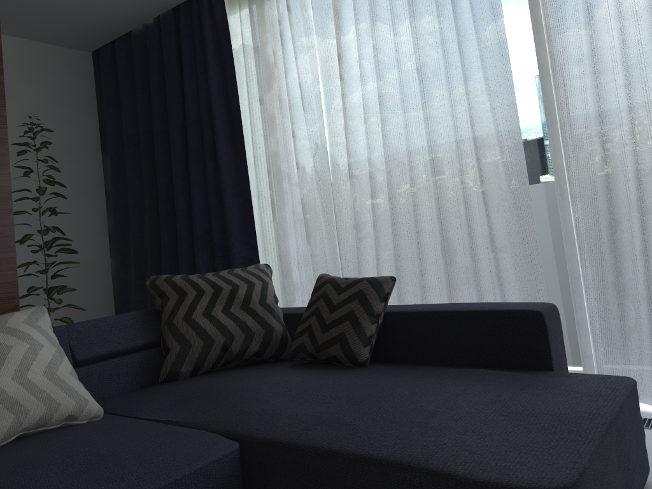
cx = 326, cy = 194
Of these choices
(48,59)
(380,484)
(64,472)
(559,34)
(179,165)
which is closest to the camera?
(380,484)

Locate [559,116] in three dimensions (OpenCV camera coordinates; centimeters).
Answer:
(101, -33, 243)

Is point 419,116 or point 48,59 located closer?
point 419,116

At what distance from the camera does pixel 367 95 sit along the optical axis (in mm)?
3096

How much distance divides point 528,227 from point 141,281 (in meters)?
2.90

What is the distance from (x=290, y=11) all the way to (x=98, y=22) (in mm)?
1570

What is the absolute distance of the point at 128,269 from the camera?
4.37 m

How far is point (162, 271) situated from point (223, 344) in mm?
1959

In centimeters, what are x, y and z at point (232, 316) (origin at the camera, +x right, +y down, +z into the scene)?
(-40, 52, 241)

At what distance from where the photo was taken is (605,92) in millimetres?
2296

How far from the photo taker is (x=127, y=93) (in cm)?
432

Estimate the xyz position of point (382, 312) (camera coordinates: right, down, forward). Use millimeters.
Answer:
(222, 466, 2211)

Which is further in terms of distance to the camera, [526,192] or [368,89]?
[368,89]

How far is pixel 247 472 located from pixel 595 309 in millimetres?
1591

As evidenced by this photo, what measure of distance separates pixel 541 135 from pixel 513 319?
3.43 feet

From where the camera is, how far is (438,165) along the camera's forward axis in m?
2.81

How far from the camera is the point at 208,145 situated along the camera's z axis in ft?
12.4

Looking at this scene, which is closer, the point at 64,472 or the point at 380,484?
the point at 380,484

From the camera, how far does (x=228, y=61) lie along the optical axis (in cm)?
366

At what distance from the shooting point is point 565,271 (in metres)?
2.57

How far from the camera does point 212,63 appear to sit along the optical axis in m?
3.74

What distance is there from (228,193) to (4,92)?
4.51 feet

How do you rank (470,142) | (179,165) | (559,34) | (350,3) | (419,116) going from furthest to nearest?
(179,165) > (350,3) > (419,116) > (470,142) > (559,34)
